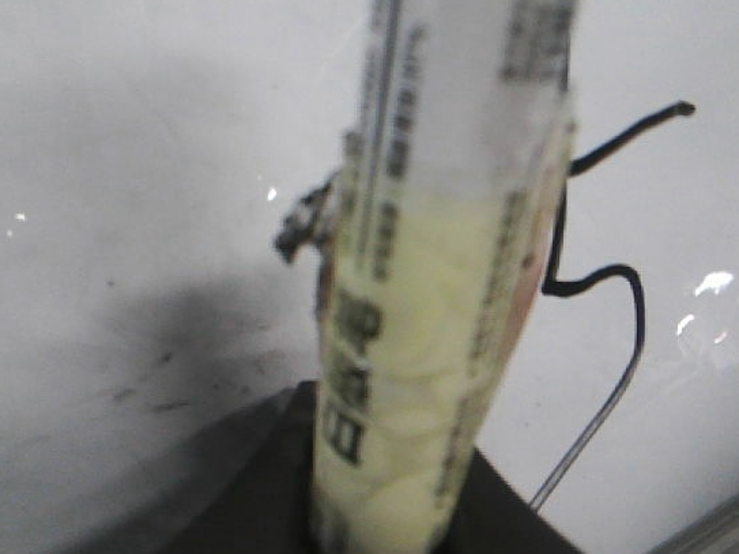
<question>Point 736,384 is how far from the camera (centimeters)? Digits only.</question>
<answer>20.7</answer>
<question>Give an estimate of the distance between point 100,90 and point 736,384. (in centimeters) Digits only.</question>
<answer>19.4</answer>
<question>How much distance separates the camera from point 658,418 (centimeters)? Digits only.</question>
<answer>18.9</answer>
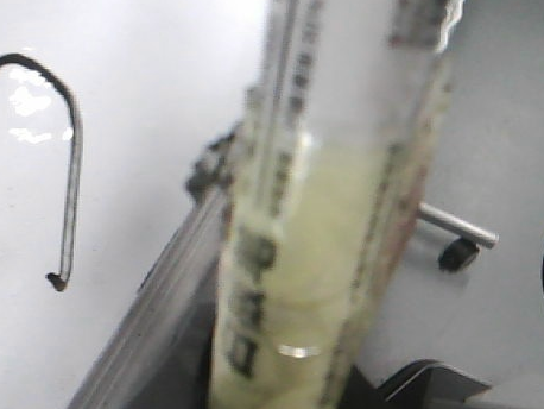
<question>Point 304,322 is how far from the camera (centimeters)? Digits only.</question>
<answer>6.5</answer>
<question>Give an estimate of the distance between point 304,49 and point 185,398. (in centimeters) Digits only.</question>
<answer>5.0</answer>
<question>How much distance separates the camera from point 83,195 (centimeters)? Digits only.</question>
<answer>19.8</answer>
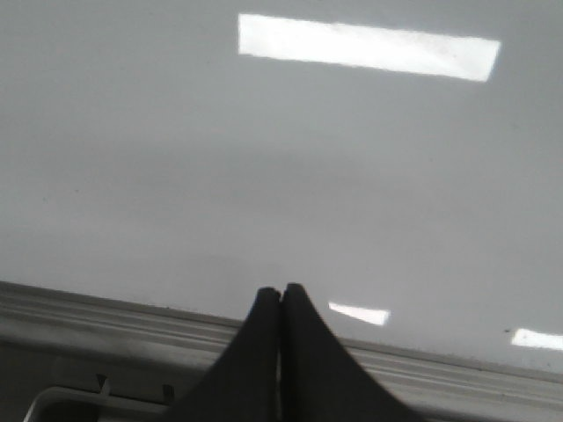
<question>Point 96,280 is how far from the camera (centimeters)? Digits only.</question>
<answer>22.5</answer>
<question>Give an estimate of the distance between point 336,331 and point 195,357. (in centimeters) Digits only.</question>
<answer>7.1</answer>
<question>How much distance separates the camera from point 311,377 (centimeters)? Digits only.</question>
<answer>7.3</answer>
